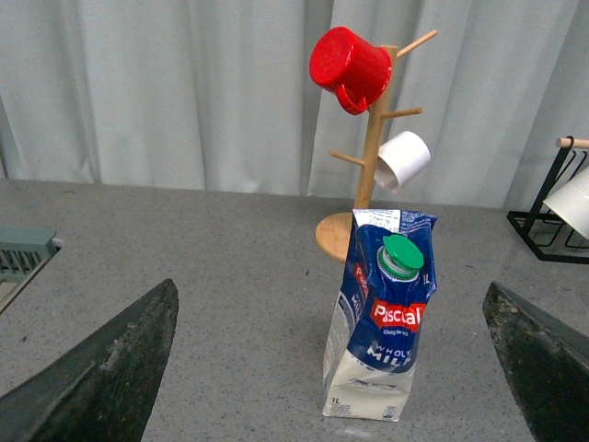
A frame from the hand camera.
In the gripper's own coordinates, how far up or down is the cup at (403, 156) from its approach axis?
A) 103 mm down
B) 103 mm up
A

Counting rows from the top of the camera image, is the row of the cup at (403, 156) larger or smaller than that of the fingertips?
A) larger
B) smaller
B

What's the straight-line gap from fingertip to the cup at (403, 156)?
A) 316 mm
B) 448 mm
B

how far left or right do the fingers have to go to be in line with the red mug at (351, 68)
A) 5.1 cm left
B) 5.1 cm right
B

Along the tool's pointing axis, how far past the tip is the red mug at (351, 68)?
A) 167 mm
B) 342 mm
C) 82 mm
B

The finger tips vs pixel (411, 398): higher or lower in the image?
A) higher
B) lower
A

